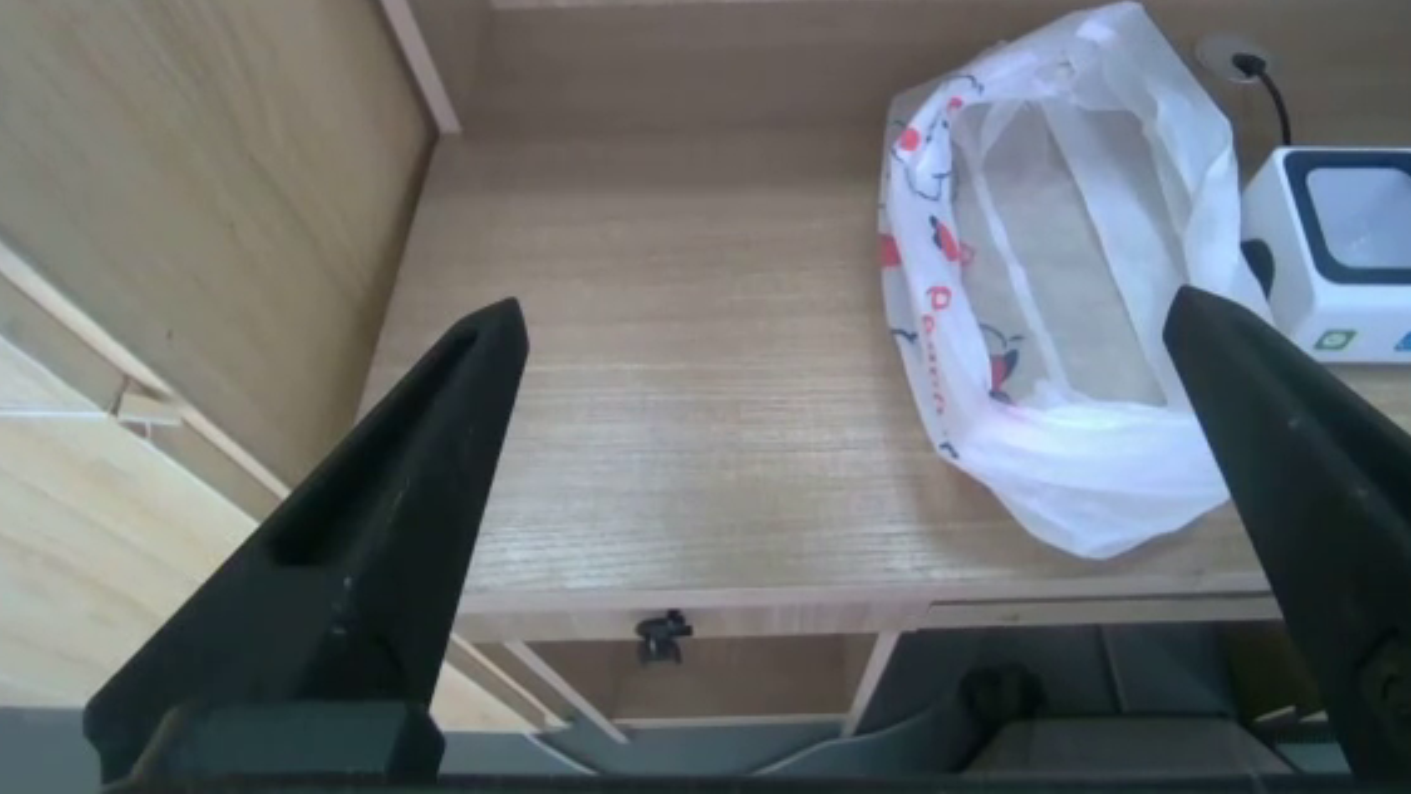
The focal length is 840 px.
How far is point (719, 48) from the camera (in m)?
0.641
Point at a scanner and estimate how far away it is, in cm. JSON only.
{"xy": [1369, 255], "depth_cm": 45.2}
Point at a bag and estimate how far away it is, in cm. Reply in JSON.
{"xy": [1055, 267], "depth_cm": 51.8}
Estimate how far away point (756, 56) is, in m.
0.637
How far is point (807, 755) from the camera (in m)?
1.025
